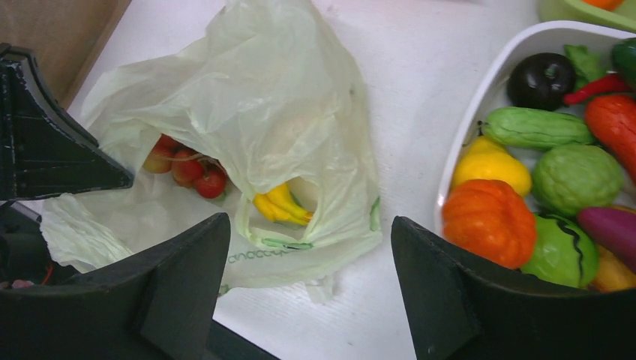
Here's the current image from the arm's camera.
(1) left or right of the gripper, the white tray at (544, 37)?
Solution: Relative to my fingers, the white tray at (544, 37) is on my right.
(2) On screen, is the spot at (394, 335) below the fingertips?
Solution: Yep.
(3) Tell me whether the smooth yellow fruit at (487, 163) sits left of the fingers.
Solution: nope
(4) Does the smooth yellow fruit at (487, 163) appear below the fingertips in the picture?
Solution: Nope.
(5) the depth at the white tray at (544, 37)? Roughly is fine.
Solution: In camera coordinates, the white tray at (544, 37) has a depth of 13 in.
